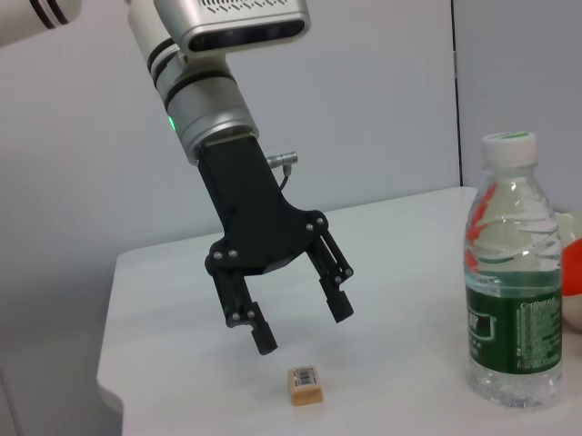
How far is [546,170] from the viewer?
0.770 m

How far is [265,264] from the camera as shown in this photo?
1.217 feet

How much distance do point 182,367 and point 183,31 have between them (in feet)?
0.953

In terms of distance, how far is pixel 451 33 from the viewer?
2.970 ft

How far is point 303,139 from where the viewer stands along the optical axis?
2.945 ft

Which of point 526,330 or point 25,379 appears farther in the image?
point 25,379

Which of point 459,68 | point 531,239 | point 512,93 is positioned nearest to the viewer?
point 531,239

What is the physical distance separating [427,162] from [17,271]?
682mm

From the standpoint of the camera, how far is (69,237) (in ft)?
2.779

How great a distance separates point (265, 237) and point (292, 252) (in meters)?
0.021

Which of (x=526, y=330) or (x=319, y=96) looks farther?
(x=319, y=96)

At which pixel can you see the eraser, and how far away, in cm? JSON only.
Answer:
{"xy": [306, 384], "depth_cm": 40.7}

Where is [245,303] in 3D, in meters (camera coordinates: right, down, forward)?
(-0.034, 0.057, 0.368)

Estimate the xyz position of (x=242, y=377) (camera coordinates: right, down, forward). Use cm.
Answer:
(-4.5, 13.0, 45.4)

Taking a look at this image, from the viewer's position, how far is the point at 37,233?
834mm

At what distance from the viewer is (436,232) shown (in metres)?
0.753

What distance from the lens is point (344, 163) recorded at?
92.4 cm

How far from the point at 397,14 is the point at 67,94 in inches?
20.33
